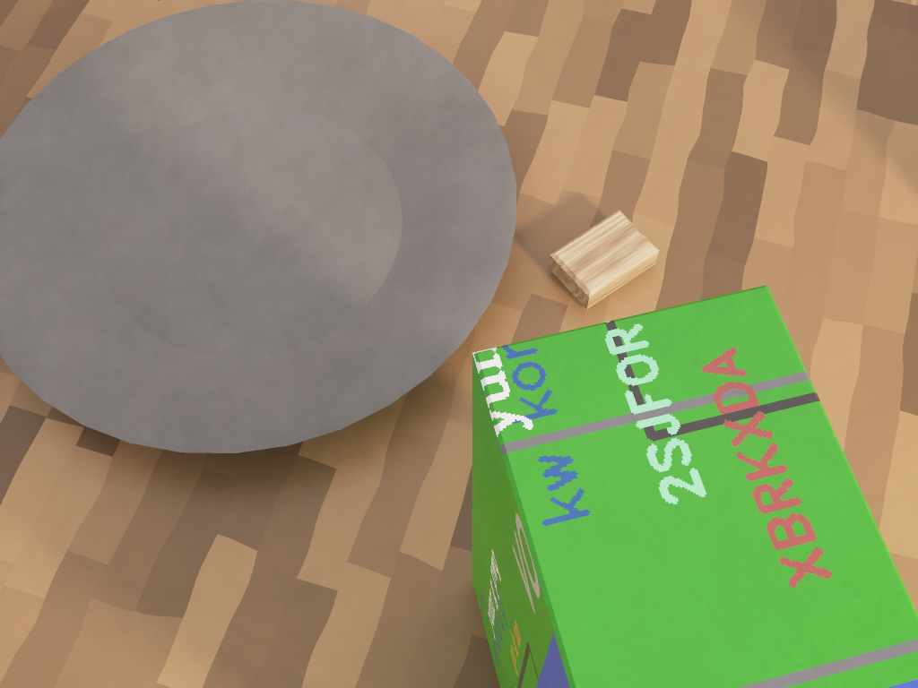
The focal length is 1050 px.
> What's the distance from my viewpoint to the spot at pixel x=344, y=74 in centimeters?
43.1 cm
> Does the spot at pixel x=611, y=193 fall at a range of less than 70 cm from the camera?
yes
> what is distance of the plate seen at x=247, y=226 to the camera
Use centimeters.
40.5 cm
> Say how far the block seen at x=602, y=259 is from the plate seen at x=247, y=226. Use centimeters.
13.7 cm
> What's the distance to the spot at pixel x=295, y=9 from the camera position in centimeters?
43.6 cm
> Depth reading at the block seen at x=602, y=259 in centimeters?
38.7 cm
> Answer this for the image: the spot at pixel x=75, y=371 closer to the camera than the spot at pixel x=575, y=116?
yes
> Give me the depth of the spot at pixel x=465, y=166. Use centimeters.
40.4 cm
